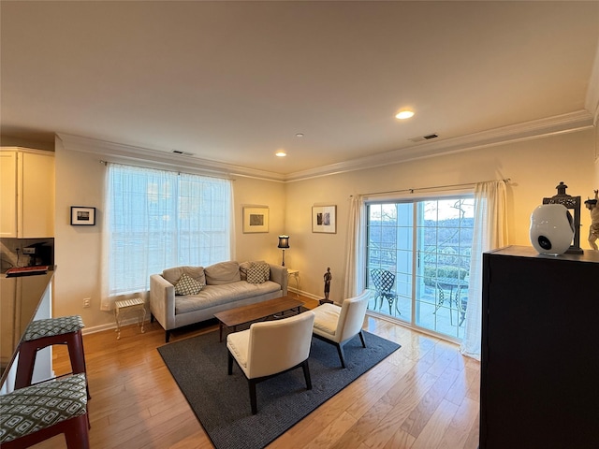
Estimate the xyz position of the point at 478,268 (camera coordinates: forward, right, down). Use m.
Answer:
(2.86, 2.09, 0.52)

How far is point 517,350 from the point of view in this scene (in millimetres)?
1090

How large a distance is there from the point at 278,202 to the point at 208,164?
1.71m

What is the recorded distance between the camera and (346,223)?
436cm

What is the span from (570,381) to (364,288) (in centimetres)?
318

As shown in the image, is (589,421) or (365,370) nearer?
(589,421)

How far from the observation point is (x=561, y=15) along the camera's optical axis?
4.03 feet

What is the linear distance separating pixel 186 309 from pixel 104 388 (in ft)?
3.68

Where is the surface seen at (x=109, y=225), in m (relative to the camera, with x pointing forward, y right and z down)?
(3.41, -2.63, 0.02)

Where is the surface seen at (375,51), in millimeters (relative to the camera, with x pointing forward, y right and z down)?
(1506, 468, -1060)

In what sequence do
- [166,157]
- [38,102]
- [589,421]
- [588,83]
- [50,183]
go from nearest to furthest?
[589,421] < [588,83] < [38,102] < [50,183] < [166,157]

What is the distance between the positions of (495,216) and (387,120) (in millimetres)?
1619

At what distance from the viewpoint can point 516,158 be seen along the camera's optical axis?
8.82ft

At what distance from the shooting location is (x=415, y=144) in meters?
3.31

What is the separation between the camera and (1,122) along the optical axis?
260cm

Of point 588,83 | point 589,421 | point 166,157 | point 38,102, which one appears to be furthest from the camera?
point 166,157

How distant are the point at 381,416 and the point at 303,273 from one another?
3.25m

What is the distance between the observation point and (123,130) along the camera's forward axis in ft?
9.48

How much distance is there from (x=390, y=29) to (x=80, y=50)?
6.09 feet

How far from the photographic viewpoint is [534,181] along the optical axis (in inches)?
102

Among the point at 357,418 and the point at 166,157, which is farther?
the point at 166,157

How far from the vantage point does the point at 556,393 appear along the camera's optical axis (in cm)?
102
